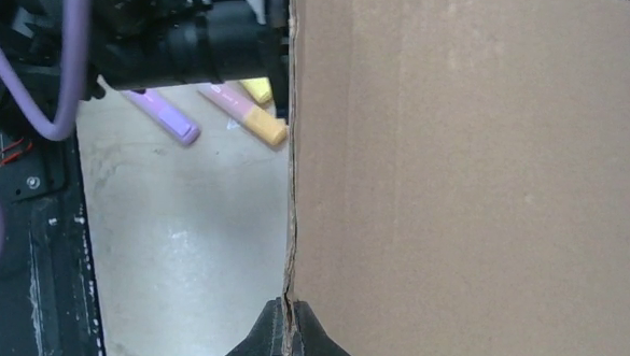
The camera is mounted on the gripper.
Could you estimate how far pixel (352,317) is from the camera? 170 mm
What's the depth of pixel (259,205) in this frame? 470 mm
Quick one: pixel (252,179) or pixel (596,157), which is farther out from the camera? Pixel (252,179)
Does pixel (473,66) appear deeper in the image than pixel (96,304)? Write 1 for yes and 0 for no. 0
how far is pixel (252,179) from pixel (596,157) in real life 324 mm
What's the straight distance from pixel (576,94) over to pixel (473,66)? 54 mm
How far does the camera sit from pixel (576,94)? 222 mm
